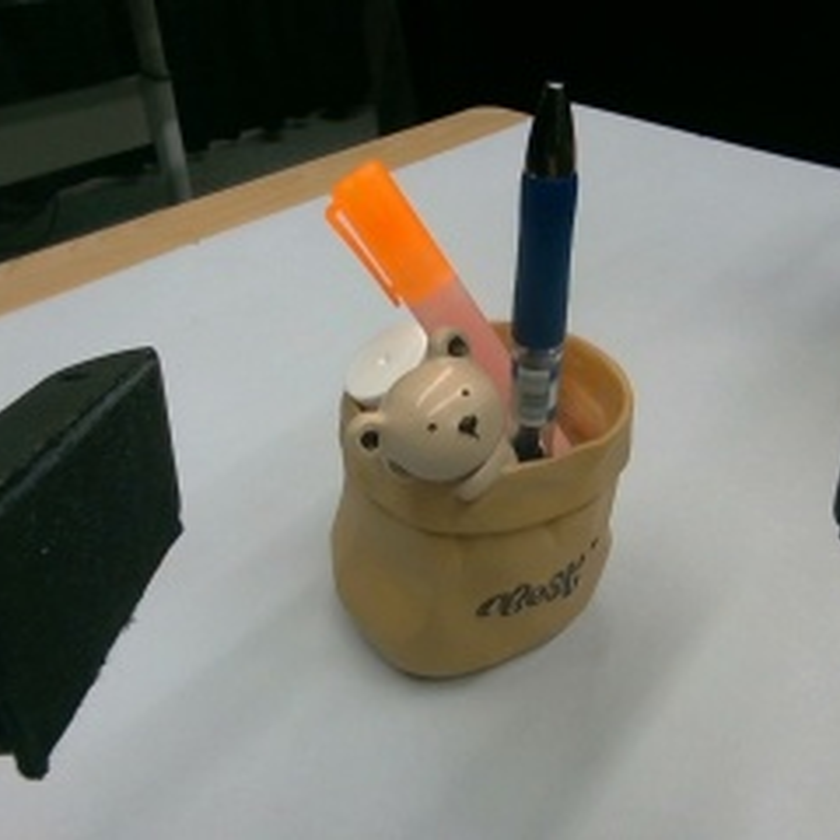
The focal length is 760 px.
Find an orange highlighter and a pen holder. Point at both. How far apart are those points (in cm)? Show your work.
Orange highlighter: at (376, 222), depth ≈ 19.0 cm
Pen holder: at (463, 575), depth ≈ 19.4 cm
Difference across the image ≈ 9.2 cm
Depth difference = 19.4 - 19.0 = 0.4 cm
Straight-line distance = sqrt(difference across the image^2 + depth difference^2) = sqrt(9.2^2 + 0.4^2) = 9.2 cm
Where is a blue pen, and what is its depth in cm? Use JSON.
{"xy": [551, 183], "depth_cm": 14.4}
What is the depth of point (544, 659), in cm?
22.9
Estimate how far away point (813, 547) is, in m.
0.268
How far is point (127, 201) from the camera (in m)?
2.063
